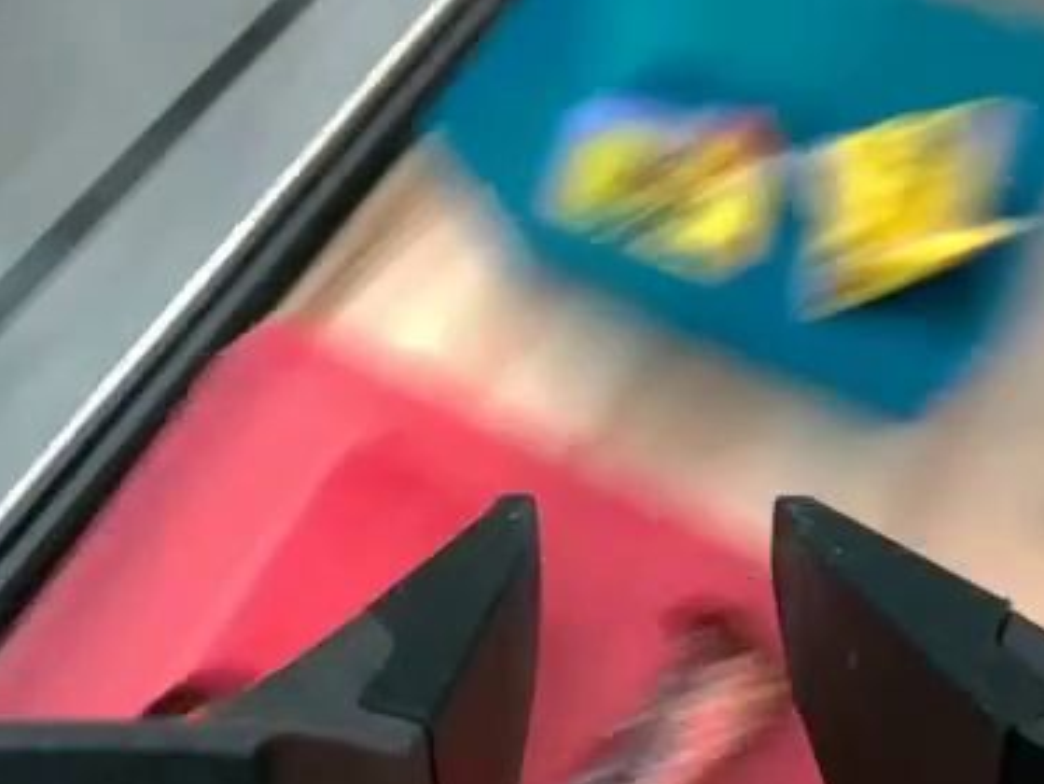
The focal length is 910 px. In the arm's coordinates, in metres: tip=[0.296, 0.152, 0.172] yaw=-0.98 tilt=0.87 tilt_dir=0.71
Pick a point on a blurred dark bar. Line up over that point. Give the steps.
Blurred dark bar: pixel (650, 732)
Going straight down, the gripper lands at: (699, 722)
Offset right in the image ~ -0.012 m
Offset up in the image ~ -0.002 m
Image right, in the arm's axes = (cos(yaw), sin(yaw)) = (cos(-0.98), sin(-0.98)) = (0.557, -0.830)
Image up, in the arm's axes = (-sin(yaw), cos(yaw)) = (0.830, 0.557)
Move = offset right * image right + offset up * image up = -0.012 * (0.557, -0.830) + (-0.002) * (0.830, 0.557) = (-0.008, 0.009) m
Goal = tip + move = (0.296, 0.152) + (-0.008, 0.009) = (0.288, 0.161) m
Distance to move = sqrt((-0.008)**2 + 0.009**2) = 0.012 m
Lined up to begin with (within 0.02 m)? 0.012 < 0.02, so yes
